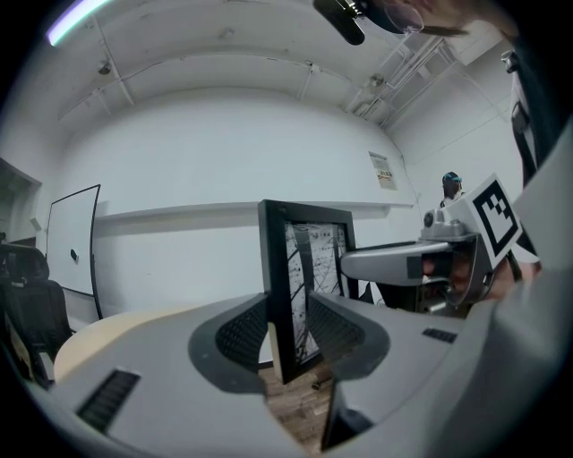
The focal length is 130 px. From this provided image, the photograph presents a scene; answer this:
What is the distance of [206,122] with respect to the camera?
0.960 meters

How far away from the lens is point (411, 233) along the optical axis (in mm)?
1591

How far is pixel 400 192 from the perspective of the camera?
1.526 metres

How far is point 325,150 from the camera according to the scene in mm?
1252

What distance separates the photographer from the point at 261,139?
1.076 metres

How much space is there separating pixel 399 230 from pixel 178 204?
2423 mm

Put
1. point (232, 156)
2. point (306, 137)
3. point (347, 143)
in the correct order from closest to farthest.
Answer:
1. point (232, 156)
2. point (306, 137)
3. point (347, 143)

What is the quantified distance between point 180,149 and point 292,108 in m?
1.269

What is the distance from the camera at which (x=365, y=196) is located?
1.283 m

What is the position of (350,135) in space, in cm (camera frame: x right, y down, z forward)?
(82.4, -118.8, 144.3)

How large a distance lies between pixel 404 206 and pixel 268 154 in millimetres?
1931

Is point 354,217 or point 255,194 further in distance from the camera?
point 354,217

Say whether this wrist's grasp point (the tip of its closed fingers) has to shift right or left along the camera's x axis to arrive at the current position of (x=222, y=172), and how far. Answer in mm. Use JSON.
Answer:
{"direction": "left", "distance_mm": 497}

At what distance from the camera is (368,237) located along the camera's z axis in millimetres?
1348

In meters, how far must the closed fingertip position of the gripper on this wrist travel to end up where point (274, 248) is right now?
0.040

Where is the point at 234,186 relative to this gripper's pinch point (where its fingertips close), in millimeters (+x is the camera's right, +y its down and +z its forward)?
(-396, -358, 830)

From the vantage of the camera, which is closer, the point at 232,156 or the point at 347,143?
the point at 232,156

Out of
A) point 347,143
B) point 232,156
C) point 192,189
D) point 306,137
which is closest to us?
point 192,189

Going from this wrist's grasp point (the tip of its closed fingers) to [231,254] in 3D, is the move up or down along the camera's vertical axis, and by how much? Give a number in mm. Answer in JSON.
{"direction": "down", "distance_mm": 157}

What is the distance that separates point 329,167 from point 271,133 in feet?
2.116

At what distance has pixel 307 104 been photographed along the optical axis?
1361 mm

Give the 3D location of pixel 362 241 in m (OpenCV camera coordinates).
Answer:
(0.801, 0.144, 1.316)

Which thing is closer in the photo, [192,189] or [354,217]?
[192,189]

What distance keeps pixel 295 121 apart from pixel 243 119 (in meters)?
0.538

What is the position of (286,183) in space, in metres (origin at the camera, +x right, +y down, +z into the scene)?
(0.004, -0.353, 1.056)

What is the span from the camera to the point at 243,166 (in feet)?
3.232

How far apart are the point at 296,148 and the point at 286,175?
0.336m
